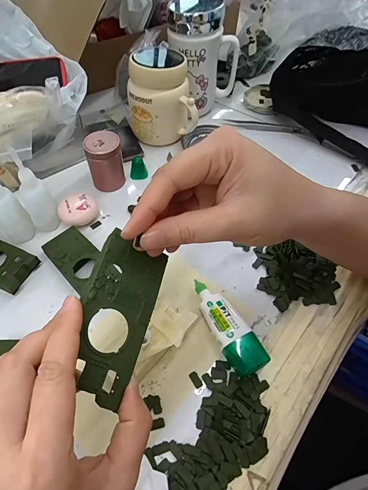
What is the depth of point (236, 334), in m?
0.26
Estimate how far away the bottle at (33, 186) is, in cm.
32.1
